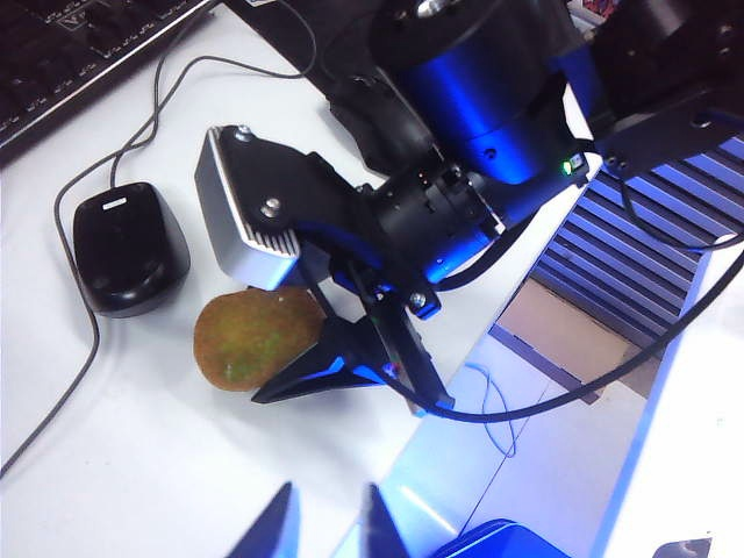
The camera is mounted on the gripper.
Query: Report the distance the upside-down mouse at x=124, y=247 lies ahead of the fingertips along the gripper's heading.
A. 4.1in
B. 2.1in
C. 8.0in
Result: C. 8.0in
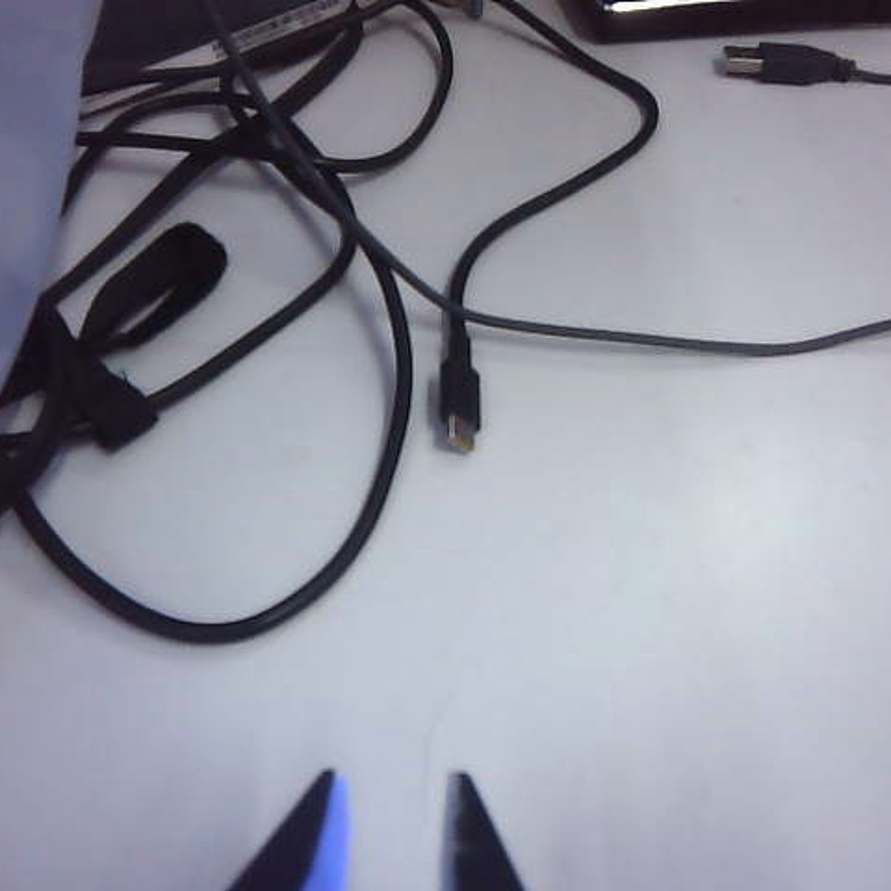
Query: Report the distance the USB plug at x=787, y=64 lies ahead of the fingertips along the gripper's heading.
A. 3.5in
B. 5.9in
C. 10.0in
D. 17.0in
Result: C. 10.0in
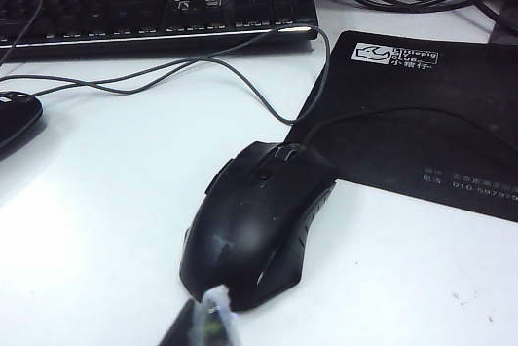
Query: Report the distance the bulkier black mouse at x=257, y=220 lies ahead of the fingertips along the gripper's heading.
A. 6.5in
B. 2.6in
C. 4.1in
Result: C. 4.1in
